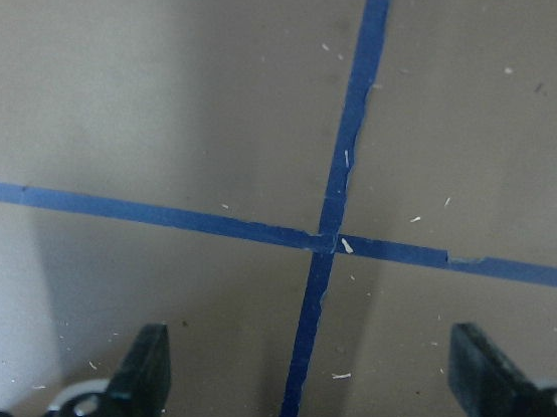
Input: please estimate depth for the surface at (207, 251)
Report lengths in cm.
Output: about 22.2 cm
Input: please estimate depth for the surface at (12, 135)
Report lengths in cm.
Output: about 20.6 cm
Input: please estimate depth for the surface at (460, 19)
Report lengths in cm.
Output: about 17.1 cm
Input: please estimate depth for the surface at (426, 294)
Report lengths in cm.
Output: about 22.1 cm
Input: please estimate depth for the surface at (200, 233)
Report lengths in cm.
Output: about 21.8 cm
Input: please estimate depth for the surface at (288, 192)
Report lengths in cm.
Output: about 20.6 cm
